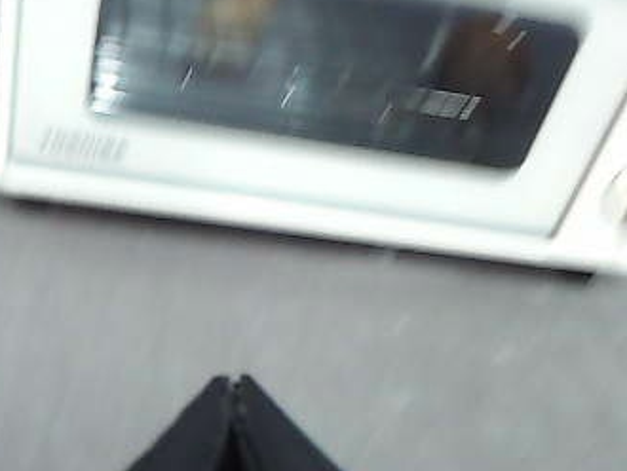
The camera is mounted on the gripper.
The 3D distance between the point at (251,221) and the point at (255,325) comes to 0.057 m.
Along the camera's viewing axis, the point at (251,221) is 0.449 m out.
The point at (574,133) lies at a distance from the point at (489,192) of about 0.050 m.
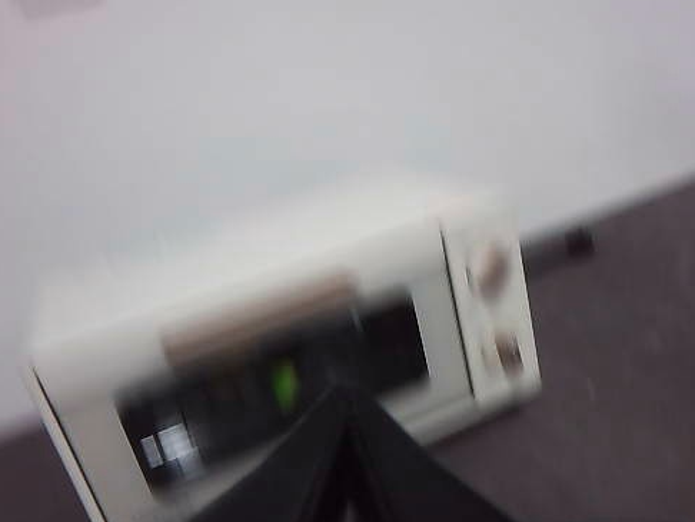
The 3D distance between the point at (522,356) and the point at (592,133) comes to 0.564 m.
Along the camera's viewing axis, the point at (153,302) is 0.444 m out.
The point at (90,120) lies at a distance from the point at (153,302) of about 0.377 m.
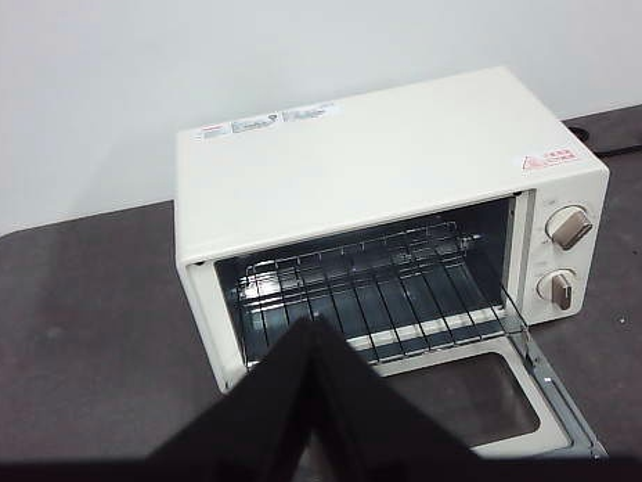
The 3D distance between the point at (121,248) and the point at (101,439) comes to 0.288 m.
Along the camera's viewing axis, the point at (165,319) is 0.731 m out.
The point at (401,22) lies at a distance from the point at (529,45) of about 0.190 m.
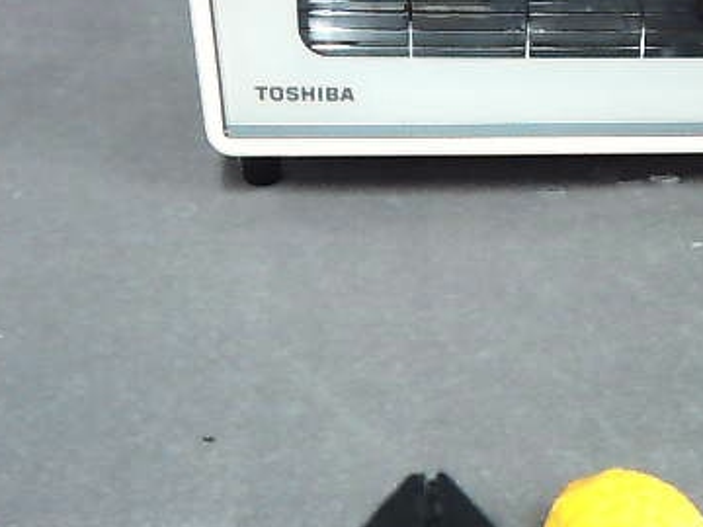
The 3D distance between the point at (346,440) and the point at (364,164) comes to 0.192 m.
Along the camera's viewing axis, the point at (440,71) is 0.384 m out.
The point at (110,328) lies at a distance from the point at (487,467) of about 0.153 m.
